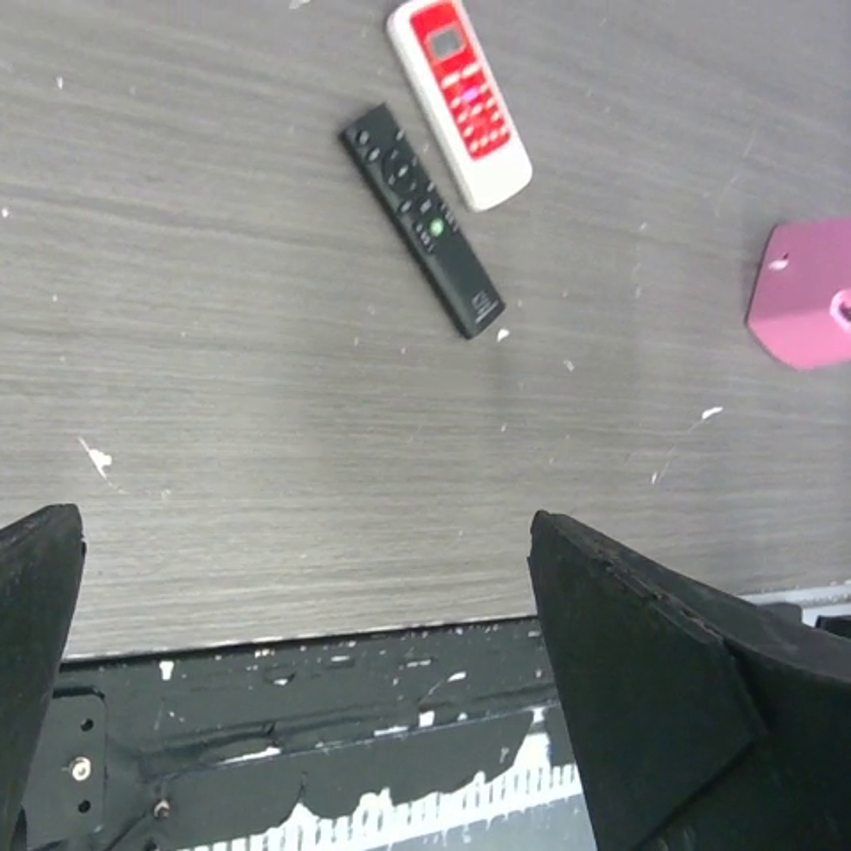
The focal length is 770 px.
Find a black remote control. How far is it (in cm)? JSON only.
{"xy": [371, 137], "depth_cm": 45.4}
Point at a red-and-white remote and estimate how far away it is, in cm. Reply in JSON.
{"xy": [435, 39], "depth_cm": 47.1}
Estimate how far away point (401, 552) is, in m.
0.477
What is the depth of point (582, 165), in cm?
55.6
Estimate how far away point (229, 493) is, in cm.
42.2
